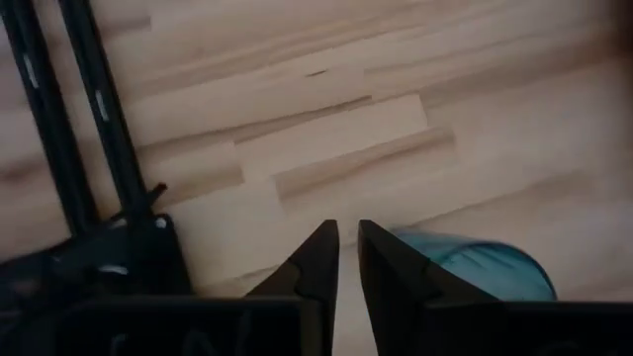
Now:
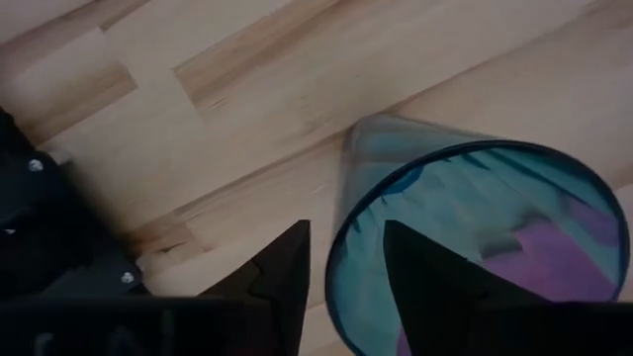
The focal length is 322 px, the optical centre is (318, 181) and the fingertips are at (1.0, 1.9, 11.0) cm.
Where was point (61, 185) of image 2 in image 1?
[170, 241]
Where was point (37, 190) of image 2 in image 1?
[151, 242]
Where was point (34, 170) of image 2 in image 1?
[159, 227]
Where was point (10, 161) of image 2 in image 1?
[142, 218]
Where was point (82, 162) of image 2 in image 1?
[182, 227]
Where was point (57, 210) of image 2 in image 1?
[160, 259]
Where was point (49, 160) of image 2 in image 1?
[170, 221]
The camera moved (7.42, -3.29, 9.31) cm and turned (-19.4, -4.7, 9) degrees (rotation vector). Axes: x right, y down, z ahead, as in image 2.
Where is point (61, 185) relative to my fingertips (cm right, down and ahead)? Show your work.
Match in image 1: (170, 241)
Lens distortion: small
Without the rotation = (170, 241) rotated by (19.4, 4.7, -9) degrees = (205, 151)
Shift in x = 205 - 61 = 144 px
Pixels from centre = 205 - 318 = -113 px
Depth = (focal length * move right - pixels from centre * move ahead) / shift = (322 * 7.42 - (-113) * 9.31) / 144 = (2389.24 - (-1052.03)) / 144 = 3441.27 / 144 = 23.9 cm
Right of the camera ≈ -19.4 cm
Down from the camera ≈ 0.3 cm
From the fingertips = (right, down, depth) - fingertips = (-19.4, 0.3, 23.9) - (1.0, 1.9, 11.0) = (-20.4, -1.6, 12.9) cm
Between the fingers? no
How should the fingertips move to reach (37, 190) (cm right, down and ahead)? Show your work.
Match in image 1: (151, 242)
Lens distortion: small
Without the rotation = (151, 242) rotated by (19.4, 4.7, -9) degrees = (188, 154)
Shift in x = 188 - 37 = 151 px
Pixels from centre = 188 - 318 = -130 px
Depth = (focal length * move right - pixels from centre * move ahead) / shift = (322 * 7.42 - (-130) * 9.31) / 151 = (2389.24 - (-1210.3)) / 151 = 3599.54 / 151 = 23.8 cm
Right of the camera ≈ -21.2 cm
Down from the camera ≈ 0.7 cm
From the fingertips = (right, down, depth) - fingertips = (-21.2, 0.7, 23.8) - (1.0, 1.9, 11.0) = (-22.2, -1.2, 12.8) cm
Between the fingers? no
